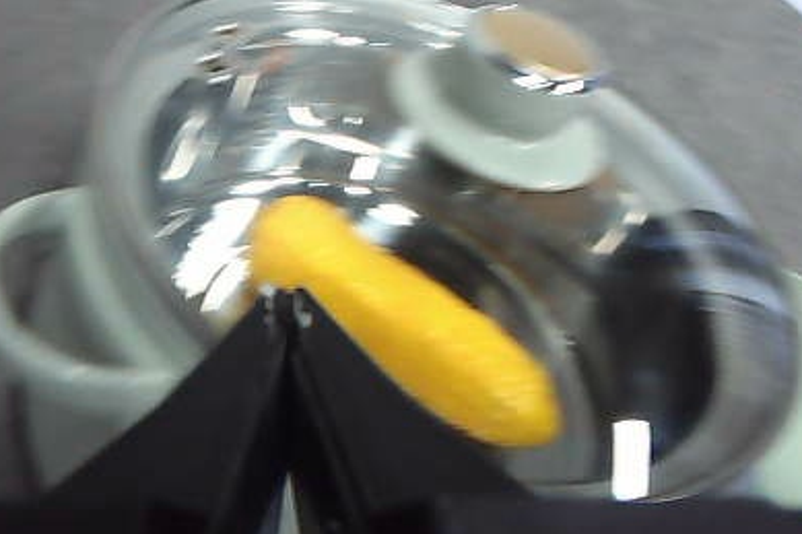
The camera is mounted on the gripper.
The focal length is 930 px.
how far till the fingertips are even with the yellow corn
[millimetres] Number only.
172
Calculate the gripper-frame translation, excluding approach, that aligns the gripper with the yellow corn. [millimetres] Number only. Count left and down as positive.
-42, 108
